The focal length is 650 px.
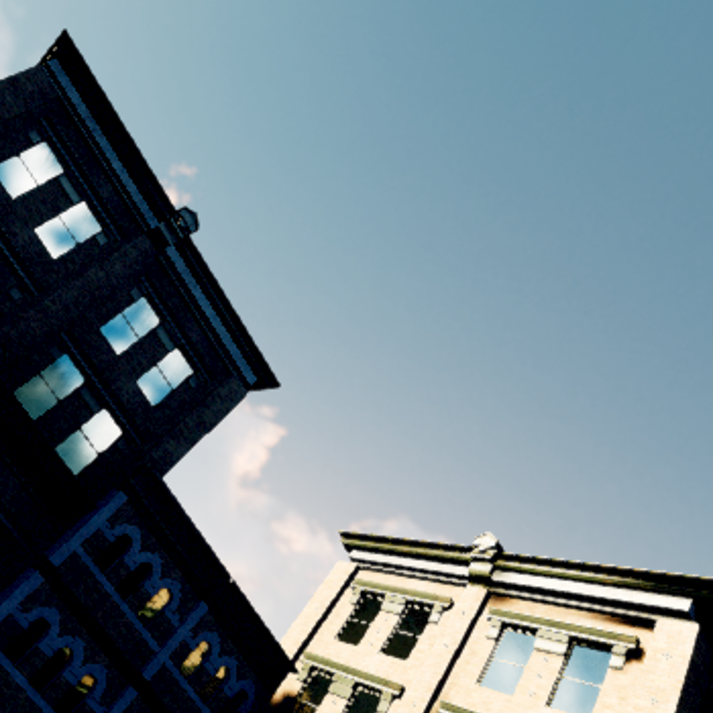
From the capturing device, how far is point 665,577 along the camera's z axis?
17.0 metres

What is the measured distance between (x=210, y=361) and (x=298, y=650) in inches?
372

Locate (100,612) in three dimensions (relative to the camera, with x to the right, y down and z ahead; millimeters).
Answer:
(-6473, 6412, 15324)

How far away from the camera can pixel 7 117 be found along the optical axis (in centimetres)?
1539

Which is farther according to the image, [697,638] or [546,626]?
[546,626]

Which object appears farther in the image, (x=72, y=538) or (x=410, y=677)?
(x=410, y=677)

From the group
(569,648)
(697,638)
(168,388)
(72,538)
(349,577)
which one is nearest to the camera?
(72,538)

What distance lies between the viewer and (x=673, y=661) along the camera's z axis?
15.5 metres

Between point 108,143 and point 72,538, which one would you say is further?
point 108,143

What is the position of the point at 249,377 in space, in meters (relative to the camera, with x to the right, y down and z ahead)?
(-3.53, 0.68, 20.22)

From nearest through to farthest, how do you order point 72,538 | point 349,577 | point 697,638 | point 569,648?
point 72,538, point 697,638, point 569,648, point 349,577

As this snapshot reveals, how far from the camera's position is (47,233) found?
53.1 feet

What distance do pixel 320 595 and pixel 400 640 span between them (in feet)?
11.8

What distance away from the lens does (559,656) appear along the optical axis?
16.9 metres

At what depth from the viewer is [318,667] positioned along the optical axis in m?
19.3

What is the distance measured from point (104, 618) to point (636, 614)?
42.2ft

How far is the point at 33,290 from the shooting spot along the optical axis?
50.6ft

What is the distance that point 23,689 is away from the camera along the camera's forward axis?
13706 millimetres

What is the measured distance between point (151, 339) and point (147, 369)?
3.00 ft

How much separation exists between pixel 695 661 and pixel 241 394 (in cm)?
1289

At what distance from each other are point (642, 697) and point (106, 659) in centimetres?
1212

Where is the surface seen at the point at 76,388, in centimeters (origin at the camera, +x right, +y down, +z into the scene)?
(-756, 84, 1634)

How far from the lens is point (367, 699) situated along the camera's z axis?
18003 millimetres
